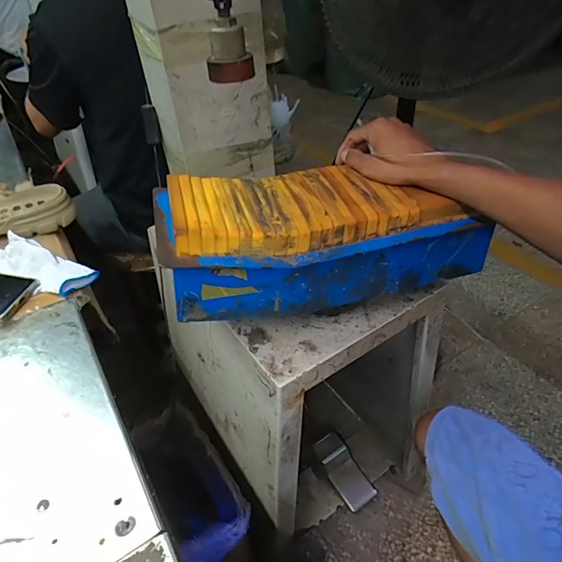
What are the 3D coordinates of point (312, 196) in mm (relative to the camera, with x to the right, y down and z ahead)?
(38, -100, 503)

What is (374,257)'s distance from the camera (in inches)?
19.17

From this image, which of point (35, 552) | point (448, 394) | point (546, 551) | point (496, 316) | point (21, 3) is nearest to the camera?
point (35, 552)

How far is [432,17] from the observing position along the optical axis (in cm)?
59.0

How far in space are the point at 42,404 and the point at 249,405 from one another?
10.58 inches

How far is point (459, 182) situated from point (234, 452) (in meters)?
0.603

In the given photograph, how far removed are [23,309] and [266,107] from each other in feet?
1.530

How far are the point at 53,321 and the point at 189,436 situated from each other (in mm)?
377

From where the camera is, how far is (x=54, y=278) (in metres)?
0.581

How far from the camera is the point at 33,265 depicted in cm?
59.3

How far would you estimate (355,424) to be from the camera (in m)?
1.186

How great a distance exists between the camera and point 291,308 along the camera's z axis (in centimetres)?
50.6

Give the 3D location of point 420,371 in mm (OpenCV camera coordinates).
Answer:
(239, 155, 722)

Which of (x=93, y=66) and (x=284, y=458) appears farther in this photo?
(x=93, y=66)

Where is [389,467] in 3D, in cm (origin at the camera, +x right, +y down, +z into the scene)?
(27.1, 46.7, 105.6)

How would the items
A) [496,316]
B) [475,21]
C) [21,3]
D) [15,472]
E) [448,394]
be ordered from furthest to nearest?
[21,3] > [496,316] > [448,394] > [475,21] > [15,472]

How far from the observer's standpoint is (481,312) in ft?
4.612

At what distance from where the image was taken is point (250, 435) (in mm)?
652

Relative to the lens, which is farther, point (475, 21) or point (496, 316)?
point (496, 316)

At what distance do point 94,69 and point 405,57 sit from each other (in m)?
0.546

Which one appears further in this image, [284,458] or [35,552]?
[284,458]

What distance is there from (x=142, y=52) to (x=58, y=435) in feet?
1.716

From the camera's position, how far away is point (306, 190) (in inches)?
20.39
